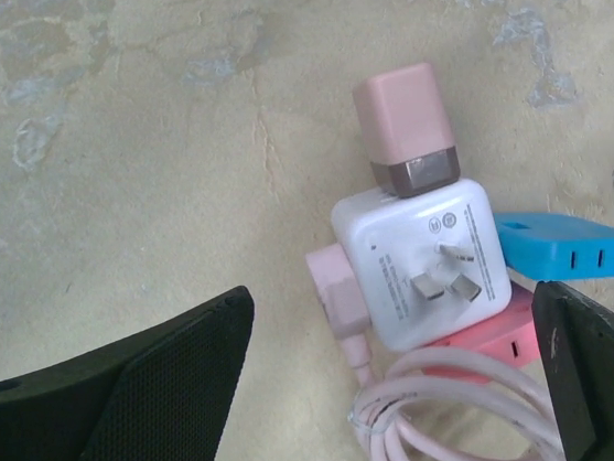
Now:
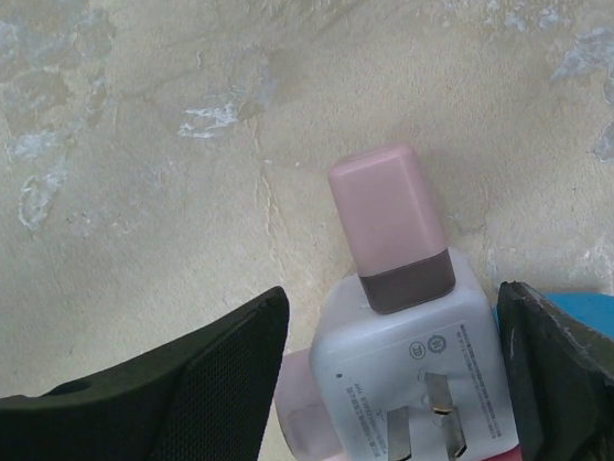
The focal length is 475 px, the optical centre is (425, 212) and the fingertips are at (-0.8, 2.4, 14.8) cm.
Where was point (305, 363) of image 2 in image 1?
[337, 248]
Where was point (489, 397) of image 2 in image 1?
[487, 265]
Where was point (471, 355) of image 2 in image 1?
[474, 229]
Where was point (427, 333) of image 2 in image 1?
[442, 211]
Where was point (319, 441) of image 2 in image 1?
[350, 312]
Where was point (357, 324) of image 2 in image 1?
[384, 208]
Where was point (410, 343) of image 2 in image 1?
[429, 219]
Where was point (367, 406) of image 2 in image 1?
[395, 274]
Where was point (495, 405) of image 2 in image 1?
[491, 271]
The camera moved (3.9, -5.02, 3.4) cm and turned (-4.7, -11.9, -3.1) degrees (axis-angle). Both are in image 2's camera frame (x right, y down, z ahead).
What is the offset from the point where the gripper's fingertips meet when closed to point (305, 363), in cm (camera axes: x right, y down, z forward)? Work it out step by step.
In image 1: (337, 248)
Lens distortion: small
Without the rotation = (337, 248) rotated by (4.7, 11.9, 3.1) degrees = (436, 207)
Disparity in y = 207 - 363 = -156 px
Pixels from centre = 207 - 212 = -5 px
Depth = (focal length × move down - pixels from centre × move ahead) / disparity = (475 × (-5.02) - (-5) × 3.4) / (-156) = (-2384.5 - (-17)) / (-156) = -2367.5 / (-156) = 15.2 cm
Right of the camera = (x - centre x) × depth / focal length = (305 - 425) × 15.2 / 475 = -3.8 cm
Down from the camera = (y - centre y) × depth / focal length = (363 - 212) × 15.2 / 475 = 4.8 cm
Offset = (right, down, depth) - fingertips = (-3.8, 4.8, 15.2) - (-0.8, 2.4, 14.8) = (-3.0, 2.4, 0.4) cm
Would the fingertips close on that exact spot? no
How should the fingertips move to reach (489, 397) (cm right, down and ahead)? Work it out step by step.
In image 1: (487, 265)
Lens distortion: small
Without the rotation = (487, 265) rotated by (4.7, 11.9, 3.1) degrees = (589, 234)
Disparity in y = 234 - 397 = -163 px
Pixels from centre = 234 - 212 = 22 px
Depth = (focal length × move down - pixels from centre × move ahead) / disparity = (475 × (-5.02) - 22 × 3.4) / (-163) = (-2384.5 - 74.8) / (-163) = -2459.3 / (-163) = 15.1 cm
Right of the camera = (x - centre x) × depth / focal length = (489 - 425) × 15.1 / 475 = 2.0 cm
Down from the camera = (y - centre y) × depth / focal length = (397 - 212) × 15.1 / 475 = 5.9 cm
Offset = (right, down, depth) - fingertips = (2.0, 5.9, 15.1) - (-0.8, 2.4, 14.8) = (2.8, 3.5, 0.3) cm
Would the fingertips close on that exact spot? no
